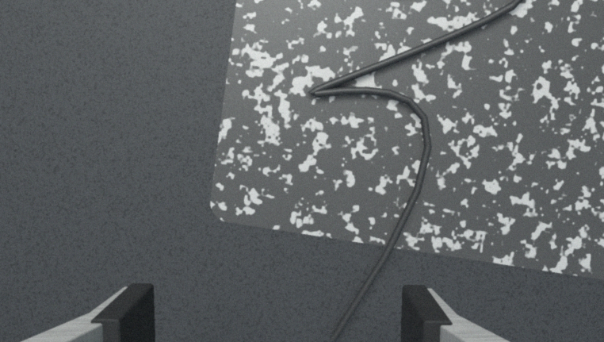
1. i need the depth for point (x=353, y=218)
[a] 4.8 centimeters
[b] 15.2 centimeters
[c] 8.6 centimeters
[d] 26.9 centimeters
d
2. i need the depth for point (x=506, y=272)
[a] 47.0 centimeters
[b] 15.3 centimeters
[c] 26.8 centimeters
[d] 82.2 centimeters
c
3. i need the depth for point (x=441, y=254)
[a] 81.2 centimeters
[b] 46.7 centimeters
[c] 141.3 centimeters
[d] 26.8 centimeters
d
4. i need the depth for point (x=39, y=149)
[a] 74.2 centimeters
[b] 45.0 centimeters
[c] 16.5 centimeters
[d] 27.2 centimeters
d
